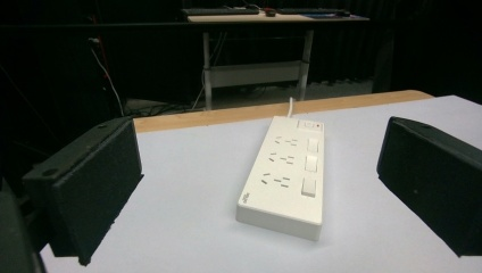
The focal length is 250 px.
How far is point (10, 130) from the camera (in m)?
1.061
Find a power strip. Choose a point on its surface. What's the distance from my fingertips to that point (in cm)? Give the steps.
Where the fingertips would meet: at (263, 141), depth ~ 11.2 cm
Power strip: at (280, 201), depth ~ 25.9 cm
Forward = object depth - fingertip depth = 25.9 - 11.2 = 14.7 cm
Right of the fingertips ~ 3.1 cm
Down from the fingertips ~ 6.6 cm
Straight-line distance = sqrt(forward**2 + right**2 + down**2) = sqrt(14.7**2 + 3.1**2 + 6.6**2) = 16.4 cm
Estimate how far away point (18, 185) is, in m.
1.118
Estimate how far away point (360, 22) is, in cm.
126.3
